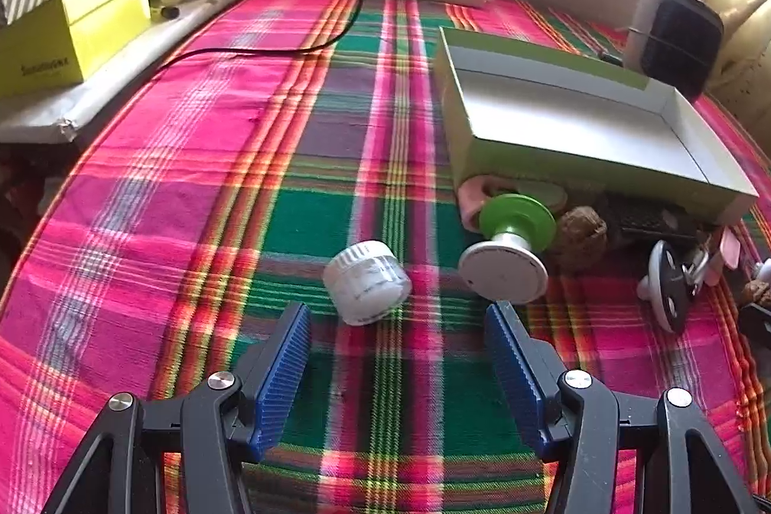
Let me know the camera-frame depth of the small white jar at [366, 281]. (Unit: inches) I'd estimate 4.5 in.
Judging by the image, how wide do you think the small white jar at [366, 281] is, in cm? Probably around 2.5 cm.
